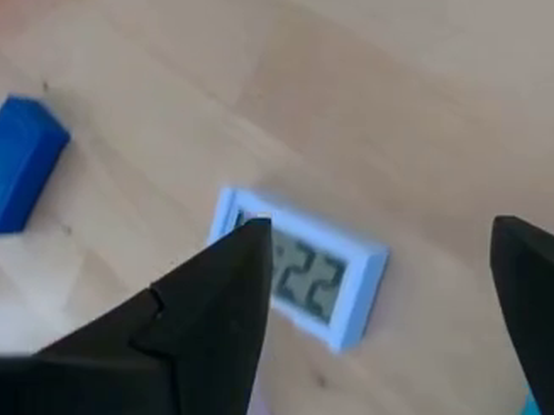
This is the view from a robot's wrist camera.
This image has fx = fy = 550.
side-to-side offset of the dark blue block at x=27, y=136 from fingertips -> Left: 15.6 cm.
How much more must the gripper move forward for its fingers to be level with the dark blue block at x=27, y=136? -> About 14.8 cm.
